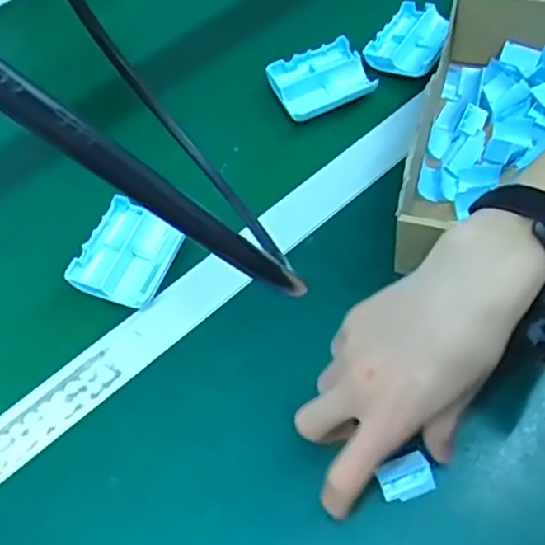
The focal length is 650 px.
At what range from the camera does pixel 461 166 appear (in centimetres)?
50.1

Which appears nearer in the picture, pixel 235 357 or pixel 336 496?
pixel 336 496

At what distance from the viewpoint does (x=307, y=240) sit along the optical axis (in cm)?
50.1

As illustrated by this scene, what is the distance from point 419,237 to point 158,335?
0.645ft

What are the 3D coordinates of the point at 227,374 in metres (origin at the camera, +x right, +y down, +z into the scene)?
(-0.032, 0.073, 0.470)

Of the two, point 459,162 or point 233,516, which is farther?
point 459,162

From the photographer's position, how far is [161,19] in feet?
3.04

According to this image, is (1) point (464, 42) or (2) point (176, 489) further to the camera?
(1) point (464, 42)

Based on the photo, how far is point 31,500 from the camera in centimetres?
43.1

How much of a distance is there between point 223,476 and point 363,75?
1.165 feet

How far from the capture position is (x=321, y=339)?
0.47m

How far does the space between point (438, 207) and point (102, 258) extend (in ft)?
0.85

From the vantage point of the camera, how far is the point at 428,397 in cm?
34.2

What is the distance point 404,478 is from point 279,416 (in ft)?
0.34

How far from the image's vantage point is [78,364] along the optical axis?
47.3 centimetres

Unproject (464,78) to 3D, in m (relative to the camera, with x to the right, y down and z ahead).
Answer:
(0.162, -0.164, 0.541)

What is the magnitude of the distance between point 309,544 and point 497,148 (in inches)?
12.75

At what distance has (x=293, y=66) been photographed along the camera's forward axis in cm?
57.9

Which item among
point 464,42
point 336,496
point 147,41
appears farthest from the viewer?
point 147,41

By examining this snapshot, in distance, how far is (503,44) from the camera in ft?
1.78

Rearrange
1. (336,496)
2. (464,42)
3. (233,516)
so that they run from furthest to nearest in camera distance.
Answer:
(464,42)
(233,516)
(336,496)

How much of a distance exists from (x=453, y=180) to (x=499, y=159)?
0.129 ft

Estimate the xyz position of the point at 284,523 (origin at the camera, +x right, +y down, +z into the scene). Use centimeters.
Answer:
(0.9, 16.8, 43.5)
